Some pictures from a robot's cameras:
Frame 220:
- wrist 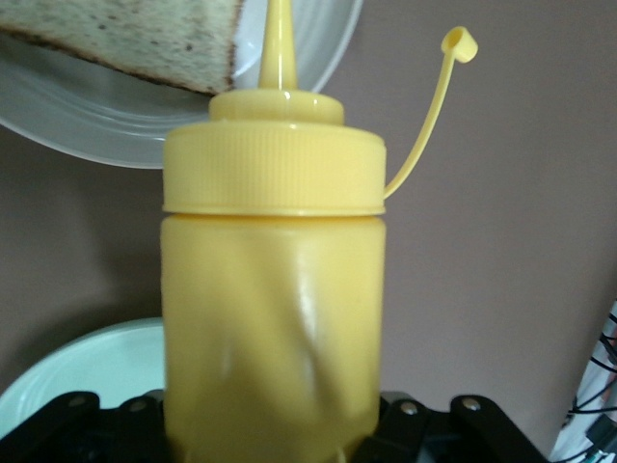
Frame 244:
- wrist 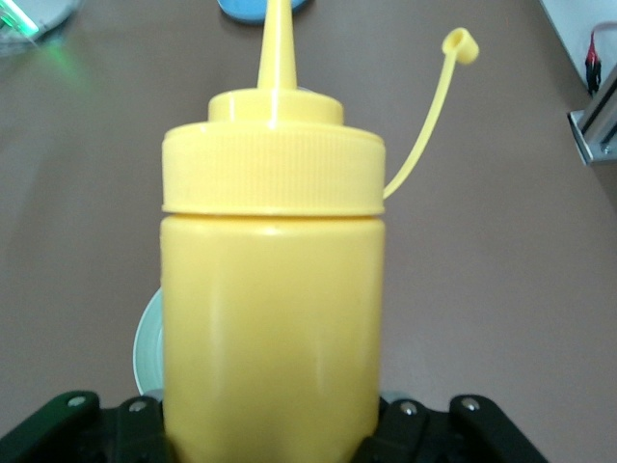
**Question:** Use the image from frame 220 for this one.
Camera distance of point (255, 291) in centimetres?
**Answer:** 7.7

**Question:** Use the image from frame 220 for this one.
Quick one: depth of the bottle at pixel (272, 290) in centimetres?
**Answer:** 7.8

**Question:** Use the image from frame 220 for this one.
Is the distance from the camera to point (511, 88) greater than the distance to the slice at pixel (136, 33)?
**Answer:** yep

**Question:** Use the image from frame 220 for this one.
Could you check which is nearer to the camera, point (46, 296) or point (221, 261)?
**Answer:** point (221, 261)

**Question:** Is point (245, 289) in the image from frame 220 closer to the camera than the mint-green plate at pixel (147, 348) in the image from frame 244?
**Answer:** yep

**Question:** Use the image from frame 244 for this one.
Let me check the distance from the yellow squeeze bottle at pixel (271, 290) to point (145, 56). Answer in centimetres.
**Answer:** 80.4

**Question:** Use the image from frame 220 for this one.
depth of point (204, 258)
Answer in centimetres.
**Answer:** 7.9

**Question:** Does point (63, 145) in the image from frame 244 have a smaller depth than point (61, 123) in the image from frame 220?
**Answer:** nope

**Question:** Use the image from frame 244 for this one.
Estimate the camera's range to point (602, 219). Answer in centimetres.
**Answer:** 43.3

